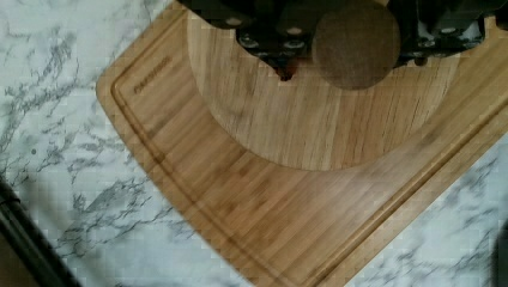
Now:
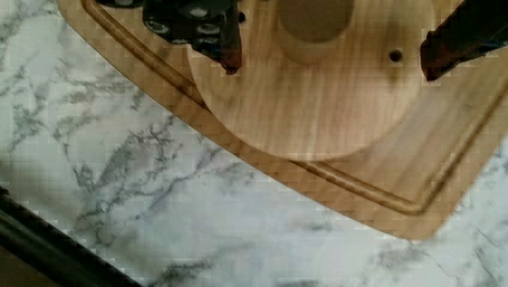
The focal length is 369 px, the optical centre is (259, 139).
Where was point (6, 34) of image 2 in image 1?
[61, 94]
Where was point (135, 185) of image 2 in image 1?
[111, 218]
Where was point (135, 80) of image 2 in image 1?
[129, 146]
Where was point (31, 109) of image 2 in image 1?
[60, 147]
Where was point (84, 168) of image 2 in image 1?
[81, 196]
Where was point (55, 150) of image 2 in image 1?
[66, 178]
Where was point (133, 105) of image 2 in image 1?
[126, 161]
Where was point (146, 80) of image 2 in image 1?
[136, 148]
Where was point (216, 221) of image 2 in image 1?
[158, 261]
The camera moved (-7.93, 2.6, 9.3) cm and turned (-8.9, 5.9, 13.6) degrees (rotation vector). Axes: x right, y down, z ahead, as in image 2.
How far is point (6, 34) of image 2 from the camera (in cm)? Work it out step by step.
In image 1: (61, 94)
Lens distortion: small
Corrected for the turn = (61, 94) rotated by (8.9, -5.9, -13.6) degrees = (-9, 87)
Parallax in y = 87 - 34 = 53 px
Pixels from centre = 87 - 139 = -52 px
Depth = (focal length · move down - pixels from centre · move ahead) / parallax = (369 · 2.6 - (-52) · 9.3) / 53 = (959.4 - (-483.6)) / 53 = 1443 / 53 = 27.2 cm
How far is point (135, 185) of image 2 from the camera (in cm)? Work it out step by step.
In image 1: (111, 218)
Lens distortion: small
Corrected for the turn = (111, 218) rotated by (8.9, -5.9, -13.6) degrees = (87, 200)
Parallax in x = 87 - 135 = -48 px
Pixels from centre = 87 - 259 = -172 px
Depth = (focal length · move right - pixels from centre · move ahead) / parallax = (369 · (-7.93) - (-172) · 9.3) / (-48) = (-2926.17 - (-1599.6)) / (-48) = -1326.57 / (-48) = 27.6 cm
